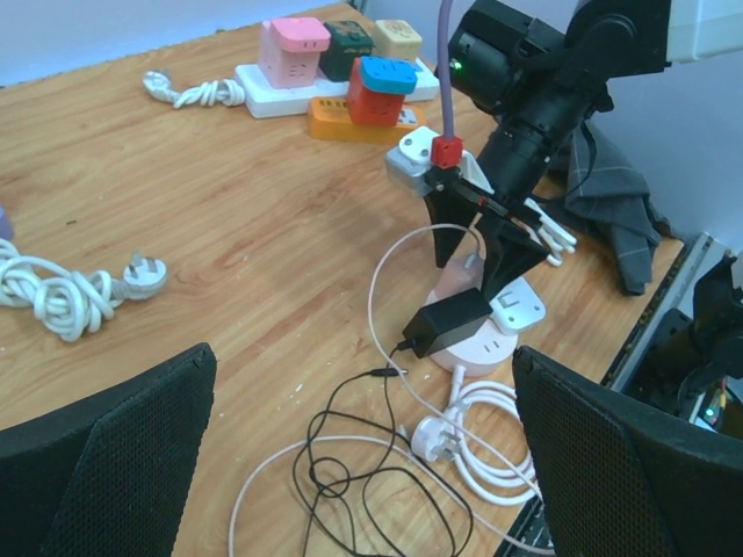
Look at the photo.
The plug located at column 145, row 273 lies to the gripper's left.
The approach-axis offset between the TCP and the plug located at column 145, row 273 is 19.7 centimeters.
